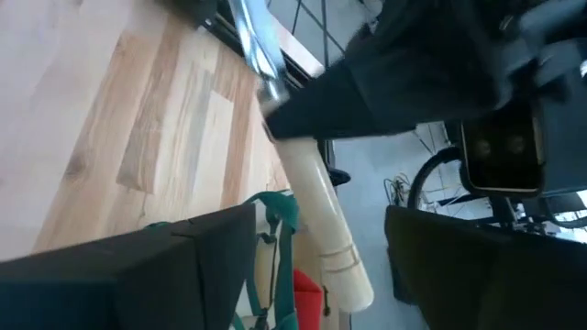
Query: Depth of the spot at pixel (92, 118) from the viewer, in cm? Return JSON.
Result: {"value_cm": 30.2}
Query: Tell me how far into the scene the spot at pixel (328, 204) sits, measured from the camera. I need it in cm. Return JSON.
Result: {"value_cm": 11.9}
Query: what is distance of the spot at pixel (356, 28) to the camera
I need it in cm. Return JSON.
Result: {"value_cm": 391.4}
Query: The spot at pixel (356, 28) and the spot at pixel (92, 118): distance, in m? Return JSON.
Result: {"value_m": 4.152}
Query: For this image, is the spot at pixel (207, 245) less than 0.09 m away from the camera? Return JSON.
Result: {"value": true}
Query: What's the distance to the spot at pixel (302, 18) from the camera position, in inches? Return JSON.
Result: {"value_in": 108.6}
